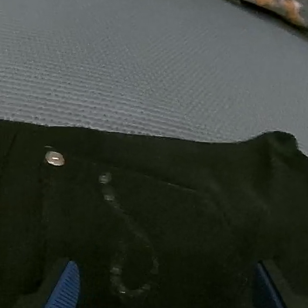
Operator: Tell me the distance from the viewpoint to point 269,21.
Robot: 48.0 cm
Operator: What's the camera's distance to point 81,127?
Robot: 21.4 cm
Operator: How much distance separates the camera from point 149,179?
Robot: 21.0 cm
Operator: Find the depth of the black pants at 107,243.
Robot: 17.9 cm
Operator: The grey bed at 107,43 to the black pants at 107,243, how far?
Robot: 19.8 cm
Operator: Please determine whether point 157,143 is closer to the camera than the grey bed at 107,43. Reply YES or NO.
Robot: YES
Operator: Would you say point 182,200 or point 122,285 is farther from the camera?
Robot: Point 182,200
